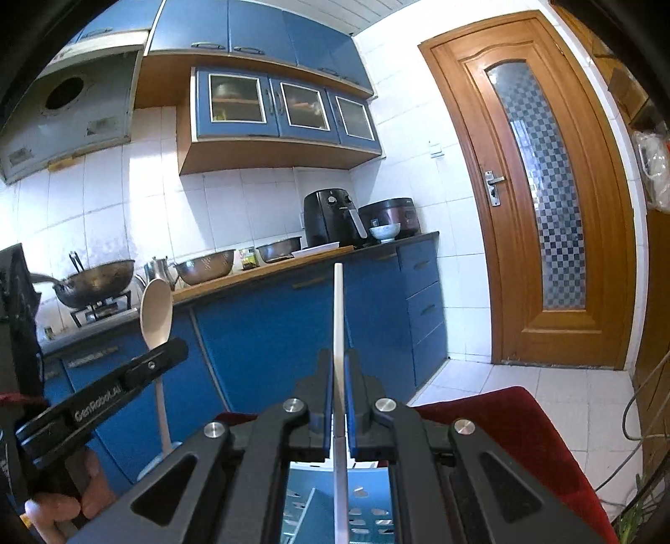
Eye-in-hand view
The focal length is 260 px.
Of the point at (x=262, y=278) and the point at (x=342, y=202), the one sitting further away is the point at (x=342, y=202).
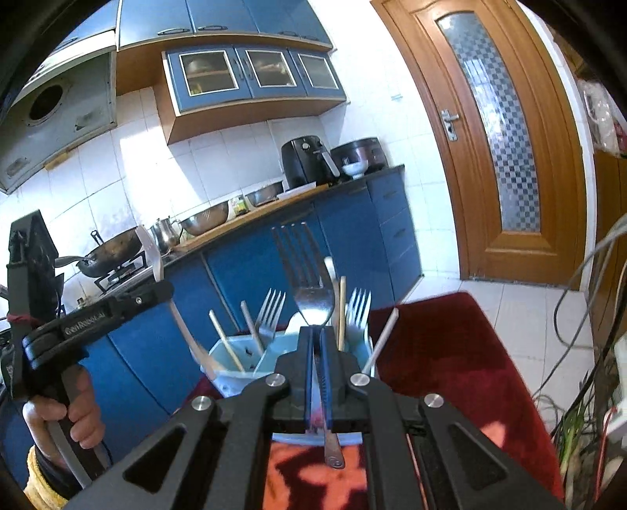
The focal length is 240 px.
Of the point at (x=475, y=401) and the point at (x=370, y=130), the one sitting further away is the point at (x=370, y=130).
